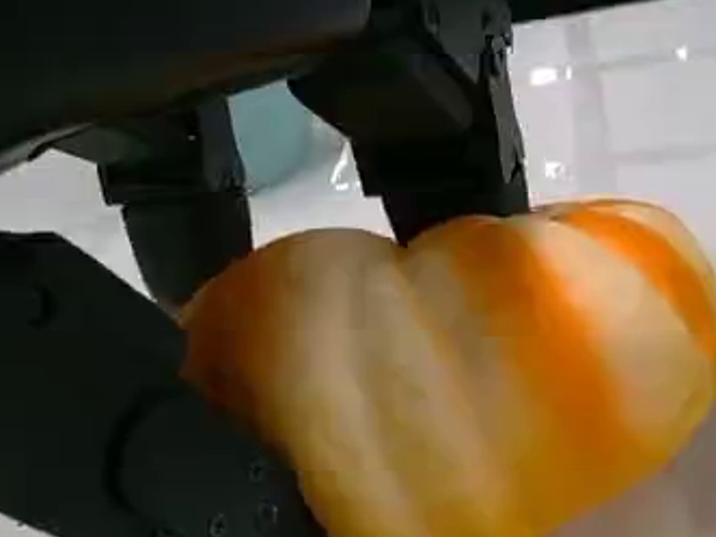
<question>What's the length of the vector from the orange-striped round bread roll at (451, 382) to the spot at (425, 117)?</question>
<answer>about 4.0 cm</answer>
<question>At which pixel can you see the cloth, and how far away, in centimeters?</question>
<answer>I'd need a view that shows the cloth, and this one doesn't.</answer>
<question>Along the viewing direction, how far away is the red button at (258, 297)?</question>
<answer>I don't see any red button in this image.</answer>
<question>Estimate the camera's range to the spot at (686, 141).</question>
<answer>about 27.5 cm</answer>
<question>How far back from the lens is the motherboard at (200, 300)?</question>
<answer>I can't see the motherboard here.</answer>
